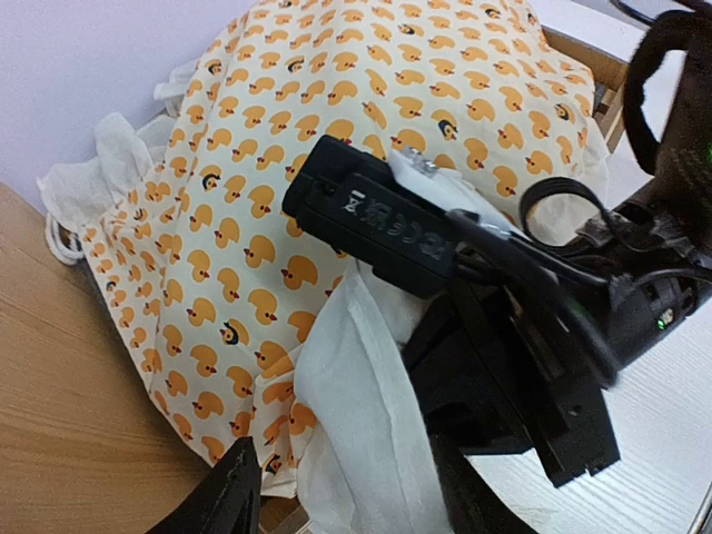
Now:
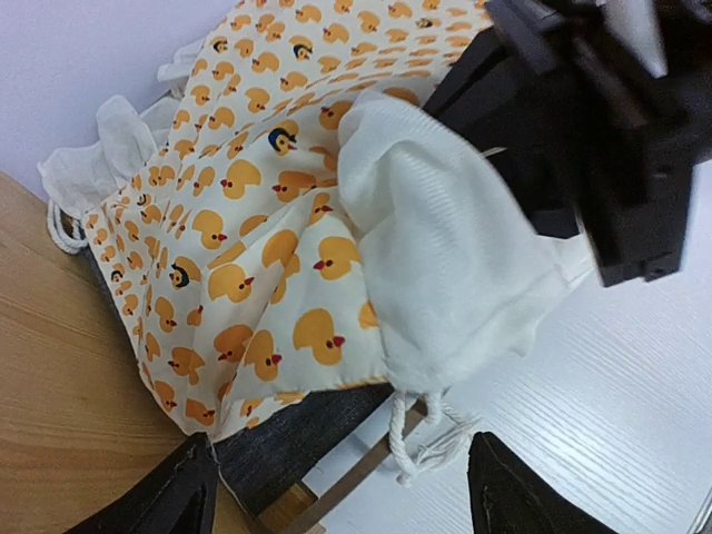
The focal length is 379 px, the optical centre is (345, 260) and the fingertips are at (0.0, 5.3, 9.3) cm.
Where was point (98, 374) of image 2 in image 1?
[90, 374]
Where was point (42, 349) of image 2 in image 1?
[38, 346]
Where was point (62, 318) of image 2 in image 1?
[58, 321]
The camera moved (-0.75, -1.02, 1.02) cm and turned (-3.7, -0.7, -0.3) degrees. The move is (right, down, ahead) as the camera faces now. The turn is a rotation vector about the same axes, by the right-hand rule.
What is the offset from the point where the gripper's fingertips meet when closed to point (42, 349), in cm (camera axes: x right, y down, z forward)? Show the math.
Same point in image 1: (38, 346)
Lens distortion: large, but it has little effect on this depth
With the camera's turn undone = (38, 346) rotated by (3.7, 0.7, 0.3) degrees = (49, 318)
Disparity in y = 318 − 349 = -31 px
Pixels from centre = 318 − 260 = 58 px
Depth = (focal length × move down − pixels from centre × move ahead) ÷ disparity = (379 × (-1.02) − 58 × 1.02) ÷ (-31) = (-386.58 − 59.16) ÷ (-31) = -445.74 ÷ (-31) = 14.4 cm
Right of the camera ≈ -15.1 cm
Down from the camera ≈ 4.5 cm
Offset = (right, down, depth) − fingertips = (-15.1, 4.5, 14.4) − (0.0, 5.3, 9.3) = (-15.1, -0.8, 5.1) cm
Would closing now pinch that exact spot? no
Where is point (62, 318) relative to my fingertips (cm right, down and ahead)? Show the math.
Same point in image 1: (58, 321)
Lens distortion: too large to triangulate
Estimated depth ≈ 19.1 cm
Right of the camera ≈ -17.8 cm
Down from the camera ≈ 3.7 cm
Offset = (right, down, depth) − fingertips = (-17.8, 3.7, 19.1) − (0.0, 5.3, 9.3) = (-17.8, -1.6, 9.8) cm
Would closing now pinch that exact spot? no
